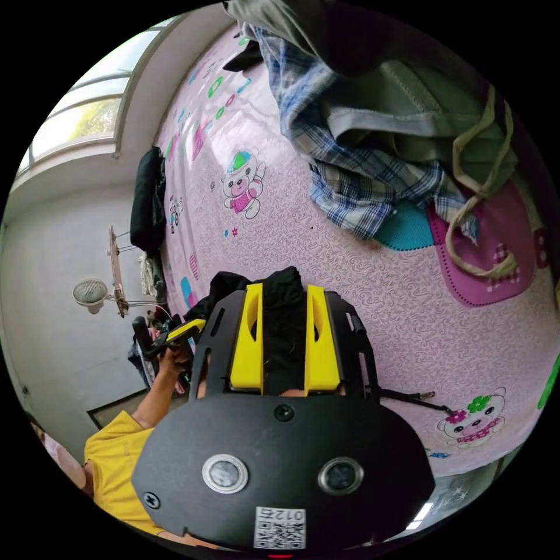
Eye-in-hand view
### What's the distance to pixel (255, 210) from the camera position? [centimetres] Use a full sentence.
Pixel (255, 210) sits 21.8 centimetres from the camera.

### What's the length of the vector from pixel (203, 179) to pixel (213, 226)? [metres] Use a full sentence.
A straight line from pixel (203, 179) to pixel (213, 226) would be 0.127 metres long.

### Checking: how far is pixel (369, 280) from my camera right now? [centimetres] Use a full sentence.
Pixel (369, 280) has a depth from the camera of 14.0 centimetres.

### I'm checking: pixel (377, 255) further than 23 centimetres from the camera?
no

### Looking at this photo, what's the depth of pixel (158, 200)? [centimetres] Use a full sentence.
Looking through the camera, pixel (158, 200) is about 56.7 centimetres away.

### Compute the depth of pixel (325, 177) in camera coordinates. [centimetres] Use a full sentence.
From where the picture was taken, pixel (325, 177) is about 11.8 centimetres away.

